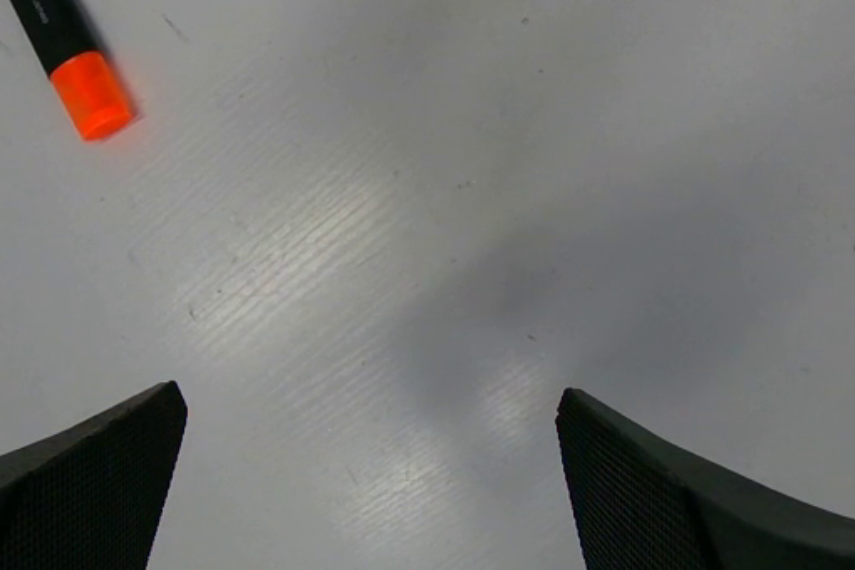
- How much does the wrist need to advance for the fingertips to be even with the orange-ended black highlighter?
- It's 0.192 m.
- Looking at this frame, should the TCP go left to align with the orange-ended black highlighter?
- yes
